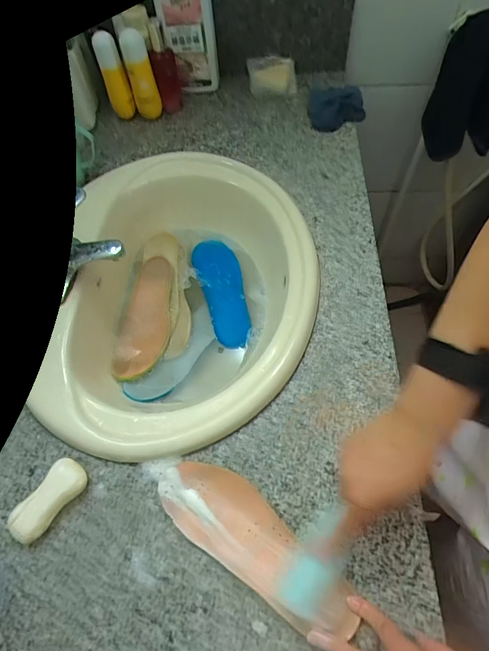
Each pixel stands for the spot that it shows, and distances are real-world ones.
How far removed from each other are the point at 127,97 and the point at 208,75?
161mm

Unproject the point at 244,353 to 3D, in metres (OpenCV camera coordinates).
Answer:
(0.001, 0.045, 0.629)

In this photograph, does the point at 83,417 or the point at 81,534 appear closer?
the point at 81,534

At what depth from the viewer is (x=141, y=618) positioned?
40.1 cm

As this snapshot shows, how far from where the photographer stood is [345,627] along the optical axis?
0.377 meters

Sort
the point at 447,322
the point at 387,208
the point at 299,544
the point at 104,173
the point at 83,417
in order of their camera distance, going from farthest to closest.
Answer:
the point at 387,208 → the point at 104,173 → the point at 83,417 → the point at 299,544 → the point at 447,322

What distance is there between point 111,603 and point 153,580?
4.5cm

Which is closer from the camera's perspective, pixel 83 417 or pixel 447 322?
pixel 447 322

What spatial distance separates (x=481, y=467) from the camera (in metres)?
0.412

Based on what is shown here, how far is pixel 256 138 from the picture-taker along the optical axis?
722 millimetres

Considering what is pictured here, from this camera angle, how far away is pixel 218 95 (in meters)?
0.790

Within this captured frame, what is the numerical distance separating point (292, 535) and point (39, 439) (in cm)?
32.6

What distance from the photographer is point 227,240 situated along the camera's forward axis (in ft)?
2.371

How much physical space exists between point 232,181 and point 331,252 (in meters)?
0.214

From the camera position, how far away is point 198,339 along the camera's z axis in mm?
646

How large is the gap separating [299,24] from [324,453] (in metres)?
0.727

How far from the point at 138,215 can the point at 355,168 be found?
0.388 m

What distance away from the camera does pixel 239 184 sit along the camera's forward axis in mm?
673

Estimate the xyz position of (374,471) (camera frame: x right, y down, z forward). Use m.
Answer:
(0.116, 0.131, 0.359)

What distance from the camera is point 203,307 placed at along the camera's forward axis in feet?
2.206

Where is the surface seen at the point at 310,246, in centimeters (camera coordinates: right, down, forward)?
(10.0, -12.0, 60.8)

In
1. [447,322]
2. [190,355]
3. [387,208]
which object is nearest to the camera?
[447,322]

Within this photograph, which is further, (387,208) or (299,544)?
(387,208)
